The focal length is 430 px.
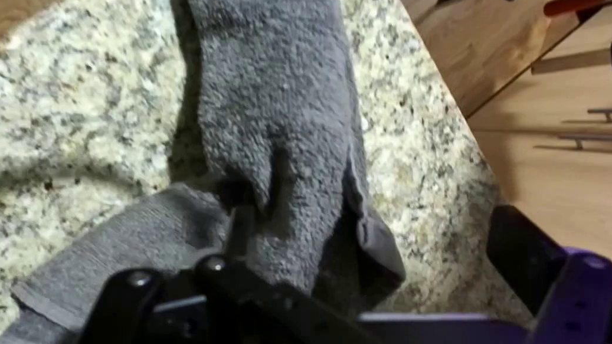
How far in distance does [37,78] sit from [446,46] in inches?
49.70

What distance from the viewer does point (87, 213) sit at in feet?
0.880

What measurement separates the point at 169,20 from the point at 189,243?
0.459 ft

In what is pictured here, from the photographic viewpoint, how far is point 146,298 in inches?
3.86

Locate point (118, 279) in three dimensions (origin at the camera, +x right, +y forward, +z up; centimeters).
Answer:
(-4.6, 10.5, -2.6)

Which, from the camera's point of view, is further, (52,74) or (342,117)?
(52,74)

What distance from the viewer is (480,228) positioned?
14.86 inches

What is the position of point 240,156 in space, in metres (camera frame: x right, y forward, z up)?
(-0.032, 0.212, 0.008)

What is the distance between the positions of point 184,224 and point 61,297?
7.6 cm

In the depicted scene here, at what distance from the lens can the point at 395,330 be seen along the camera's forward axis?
0.092 meters

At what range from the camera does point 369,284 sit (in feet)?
1.028

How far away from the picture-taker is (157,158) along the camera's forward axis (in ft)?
0.915

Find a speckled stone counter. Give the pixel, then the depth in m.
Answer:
[91,104], 0.262 m

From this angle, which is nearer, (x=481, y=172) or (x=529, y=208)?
(x=481, y=172)

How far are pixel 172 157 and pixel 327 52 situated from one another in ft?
0.421

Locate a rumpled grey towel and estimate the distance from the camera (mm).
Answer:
(280, 91), 204 mm

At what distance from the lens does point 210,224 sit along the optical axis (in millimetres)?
251

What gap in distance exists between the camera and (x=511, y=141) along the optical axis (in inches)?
40.57
